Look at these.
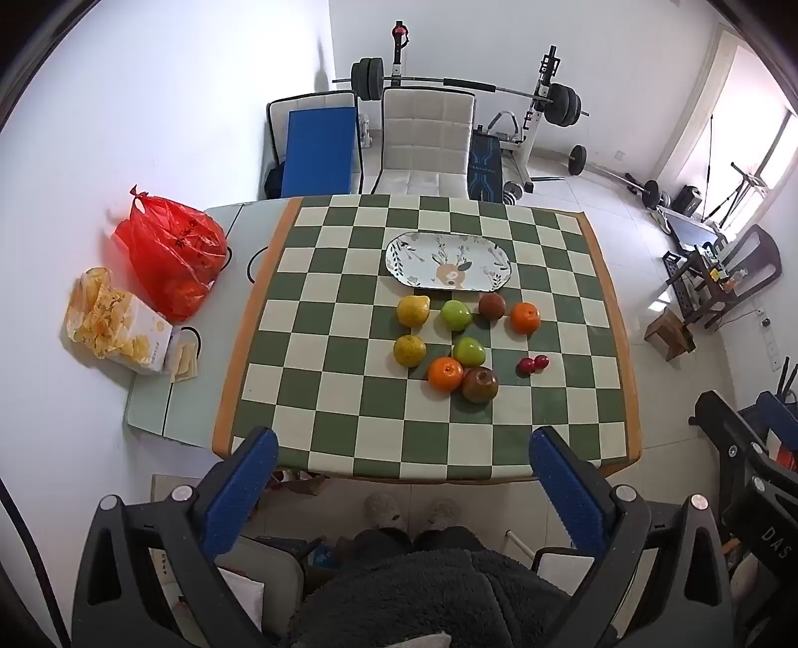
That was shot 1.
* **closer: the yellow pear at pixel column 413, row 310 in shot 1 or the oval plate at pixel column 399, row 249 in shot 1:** the yellow pear
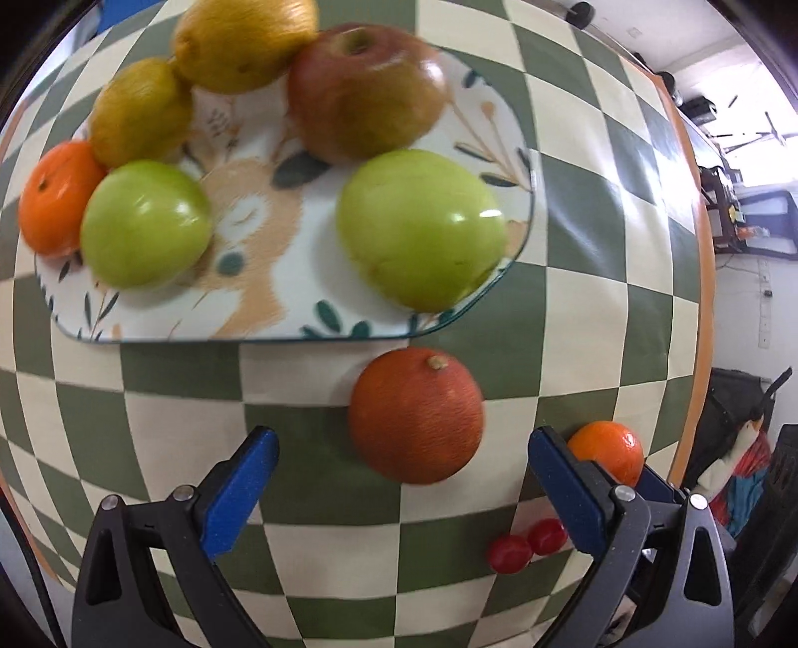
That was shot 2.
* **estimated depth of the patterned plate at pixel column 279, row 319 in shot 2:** 4.2 in
